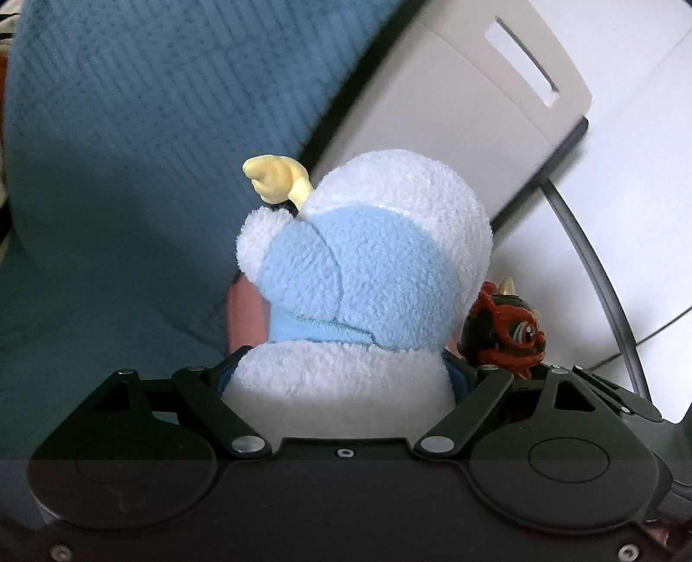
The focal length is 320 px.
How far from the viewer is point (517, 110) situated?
0.323 m

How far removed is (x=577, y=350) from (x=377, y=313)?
18.78 inches

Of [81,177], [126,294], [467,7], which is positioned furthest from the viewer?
[126,294]

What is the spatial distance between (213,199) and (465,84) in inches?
11.95

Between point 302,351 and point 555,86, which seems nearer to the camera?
point 302,351

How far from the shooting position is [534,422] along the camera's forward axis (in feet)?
0.201

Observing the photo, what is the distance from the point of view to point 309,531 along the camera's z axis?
38 millimetres

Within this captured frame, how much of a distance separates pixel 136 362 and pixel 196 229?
0.611 feet

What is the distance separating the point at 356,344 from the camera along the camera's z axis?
105 mm

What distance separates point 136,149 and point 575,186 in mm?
646

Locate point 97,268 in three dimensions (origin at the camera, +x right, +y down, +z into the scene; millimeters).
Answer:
(-343, -8, 351)

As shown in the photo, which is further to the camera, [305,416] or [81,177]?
[81,177]

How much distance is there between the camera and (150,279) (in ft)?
1.315

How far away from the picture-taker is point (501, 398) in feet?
0.261

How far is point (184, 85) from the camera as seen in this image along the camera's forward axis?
23.5cm

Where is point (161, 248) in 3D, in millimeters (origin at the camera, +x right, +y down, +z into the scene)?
(-248, -35, 385)

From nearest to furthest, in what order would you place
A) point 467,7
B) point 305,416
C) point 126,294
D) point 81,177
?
point 305,416 → point 467,7 → point 81,177 → point 126,294

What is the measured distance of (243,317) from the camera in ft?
1.225

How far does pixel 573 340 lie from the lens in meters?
0.419

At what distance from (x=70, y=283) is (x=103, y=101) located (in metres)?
0.243

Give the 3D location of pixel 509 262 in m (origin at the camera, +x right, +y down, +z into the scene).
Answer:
(0.300, -0.023, 0.556)

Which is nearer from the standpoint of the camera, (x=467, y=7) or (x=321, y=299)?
(x=321, y=299)

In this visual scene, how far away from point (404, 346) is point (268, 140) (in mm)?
261
